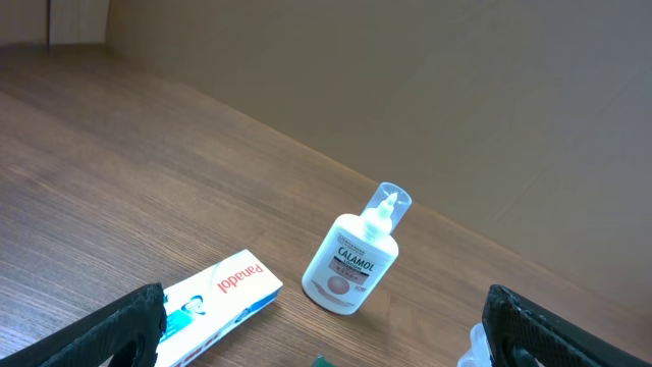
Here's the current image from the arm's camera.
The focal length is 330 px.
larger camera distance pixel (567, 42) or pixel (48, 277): pixel (567, 42)
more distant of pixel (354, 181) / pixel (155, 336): pixel (354, 181)
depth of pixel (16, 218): 10.4 inches
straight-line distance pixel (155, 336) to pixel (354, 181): 20.2 inches
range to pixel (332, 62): 22.0 inches
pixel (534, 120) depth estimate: 20.8 inches
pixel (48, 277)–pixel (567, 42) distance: 26.0 inches
